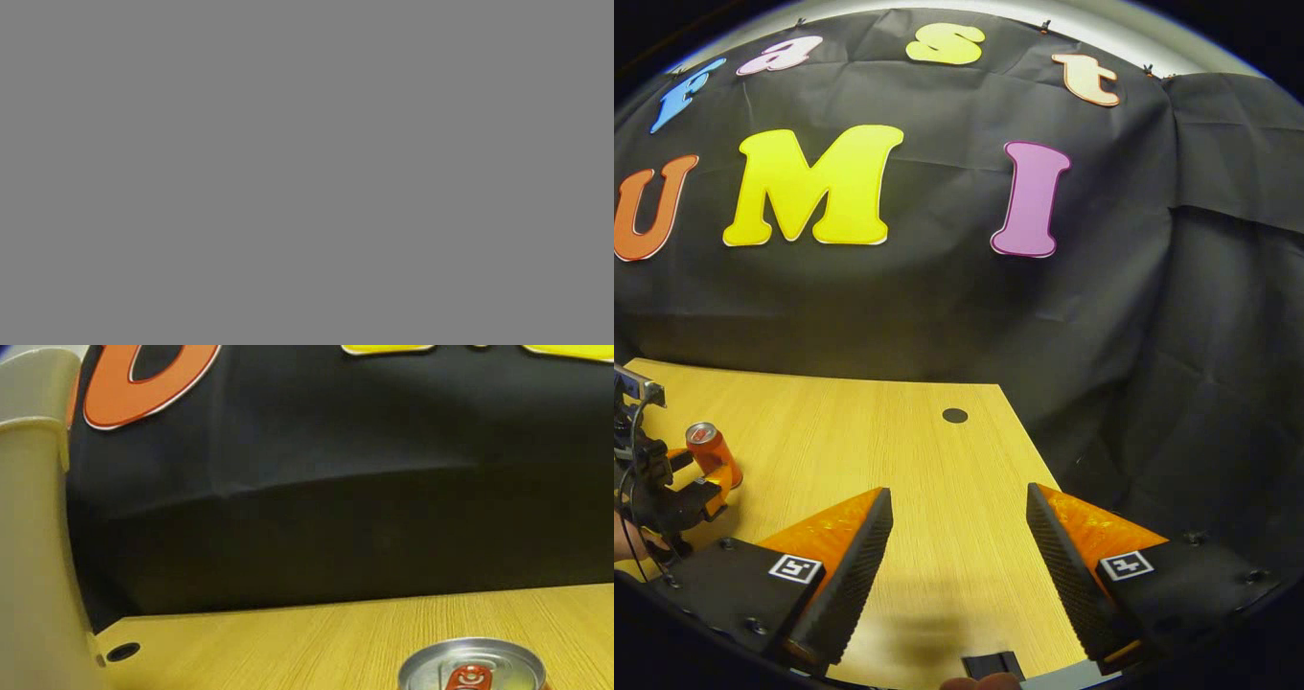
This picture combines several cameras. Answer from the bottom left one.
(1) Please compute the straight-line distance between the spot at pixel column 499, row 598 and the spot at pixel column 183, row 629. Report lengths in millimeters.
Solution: ~463 millimetres
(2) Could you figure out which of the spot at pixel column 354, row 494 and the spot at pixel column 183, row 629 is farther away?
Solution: The spot at pixel column 183, row 629
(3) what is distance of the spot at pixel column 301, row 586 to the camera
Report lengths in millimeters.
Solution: ~509 millimetres
